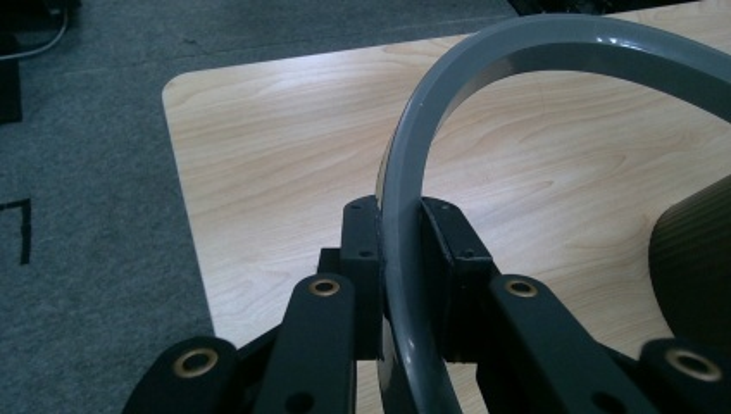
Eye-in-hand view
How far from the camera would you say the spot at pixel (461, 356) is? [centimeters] 7.9
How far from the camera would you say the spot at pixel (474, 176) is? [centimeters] 32.8
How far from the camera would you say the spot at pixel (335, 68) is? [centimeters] 35.4
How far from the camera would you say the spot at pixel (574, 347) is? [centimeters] 5.5
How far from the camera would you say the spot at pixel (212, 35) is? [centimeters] 120.6
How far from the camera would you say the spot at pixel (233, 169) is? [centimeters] 28.9
